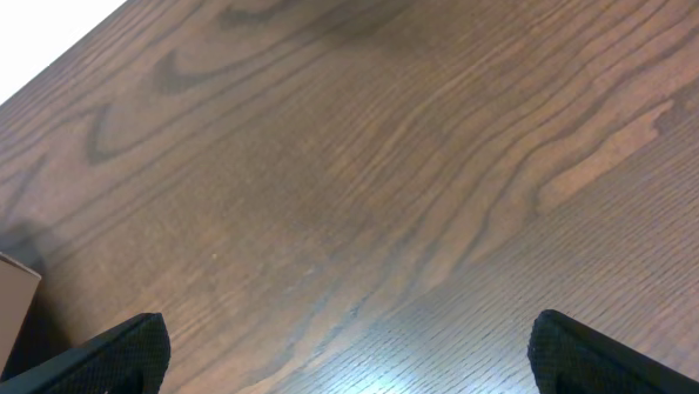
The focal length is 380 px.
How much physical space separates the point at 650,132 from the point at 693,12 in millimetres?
91

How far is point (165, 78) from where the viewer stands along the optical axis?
0.327m

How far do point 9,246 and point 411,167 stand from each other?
36.8 centimetres

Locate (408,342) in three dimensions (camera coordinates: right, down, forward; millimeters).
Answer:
(46, 114, 297)

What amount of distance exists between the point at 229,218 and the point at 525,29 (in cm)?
27.7

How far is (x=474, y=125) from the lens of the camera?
0.295 meters

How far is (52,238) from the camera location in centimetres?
33.7

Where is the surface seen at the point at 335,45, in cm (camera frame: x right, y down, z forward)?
(-1.1, -12.3, 31.0)

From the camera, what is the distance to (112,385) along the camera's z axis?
0.244 feet

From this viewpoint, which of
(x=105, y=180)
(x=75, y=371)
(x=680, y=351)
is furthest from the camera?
(x=105, y=180)

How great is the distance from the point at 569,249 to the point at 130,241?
0.357m

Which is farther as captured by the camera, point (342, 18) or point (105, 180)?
point (105, 180)

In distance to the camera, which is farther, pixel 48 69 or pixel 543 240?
pixel 48 69

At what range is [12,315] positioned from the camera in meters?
0.296

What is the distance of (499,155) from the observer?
29.2cm

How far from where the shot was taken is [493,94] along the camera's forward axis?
0.293 m

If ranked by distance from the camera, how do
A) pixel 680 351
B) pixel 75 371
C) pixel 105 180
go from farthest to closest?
pixel 105 180 → pixel 680 351 → pixel 75 371

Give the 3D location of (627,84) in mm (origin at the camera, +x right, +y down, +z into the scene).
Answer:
(206, -84, 282)

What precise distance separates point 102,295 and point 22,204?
11.5 cm

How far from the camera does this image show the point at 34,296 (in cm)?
33.8

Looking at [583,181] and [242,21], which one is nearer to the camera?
[583,181]

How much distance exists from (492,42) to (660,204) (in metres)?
0.171

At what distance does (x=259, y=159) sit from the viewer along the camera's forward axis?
0.315 metres
